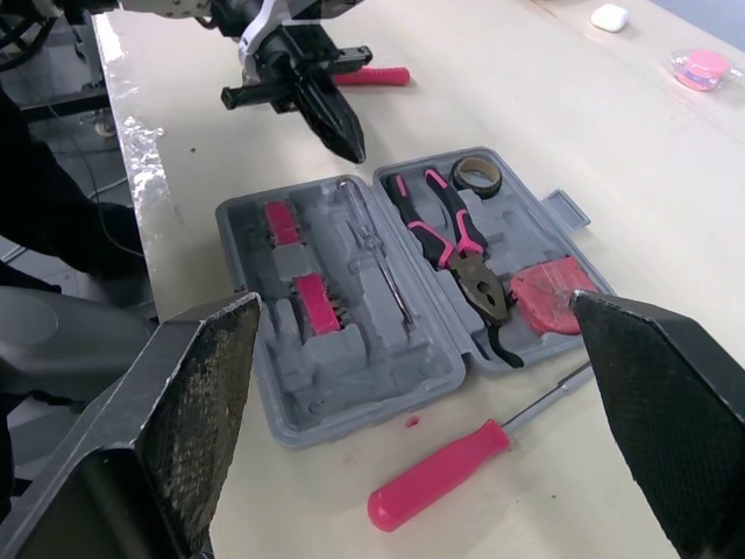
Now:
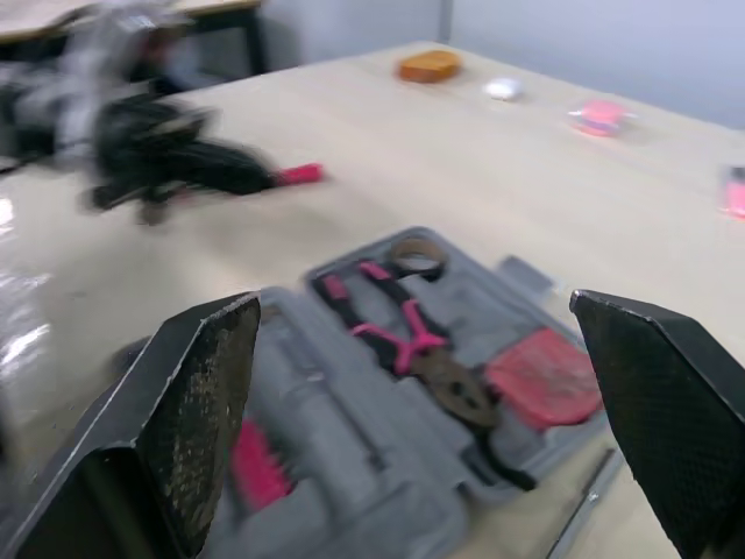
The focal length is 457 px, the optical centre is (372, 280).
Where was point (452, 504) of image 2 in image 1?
[456, 364]
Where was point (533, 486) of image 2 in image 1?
[521, 366]
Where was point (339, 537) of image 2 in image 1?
[370, 366]
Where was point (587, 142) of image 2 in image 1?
[677, 94]
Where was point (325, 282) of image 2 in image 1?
[393, 180]
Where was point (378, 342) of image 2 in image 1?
[427, 238]
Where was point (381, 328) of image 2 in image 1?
[431, 228]
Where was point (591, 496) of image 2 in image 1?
[564, 387]
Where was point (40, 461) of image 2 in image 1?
[163, 271]
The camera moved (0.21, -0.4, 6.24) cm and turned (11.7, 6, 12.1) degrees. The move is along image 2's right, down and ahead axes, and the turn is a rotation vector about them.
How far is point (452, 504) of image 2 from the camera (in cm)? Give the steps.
In image 1: (456, 364)
Lens distortion: small
Corrected for the turn = (456, 364) rotated by (-11.7, -6, -12.1) degrees = (437, 447)
Disparity in y = 447 - 504 = -57 px
Pixels from centre = 447 - 280 = 167 px
Depth = (focal length × move down - pixels from centre × move ahead) / disparity = (457 × (-0.4) - 167 × 6.24) / (-57) = (-182.8 - 1042.08) / (-57) = -1224.88 / (-57) = 21.5 cm
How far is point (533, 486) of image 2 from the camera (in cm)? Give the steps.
In image 1: (521, 366)
Lens distortion: small
Corrected for the turn = (521, 366) rotated by (-11.7, -6, -12.1) degrees = (501, 433)
Disparity in y = 433 - 486 = -53 px
Pixels from centre = 433 - 280 = 153 px
Depth = (focal length × move down - pixels from centre × move ahead) / disparity = (457 × (-0.4) - 153 × 6.24) / (-53) = (-182.8 - 954.72) / (-53) = -1137.52 / (-53) = 21.5 cm
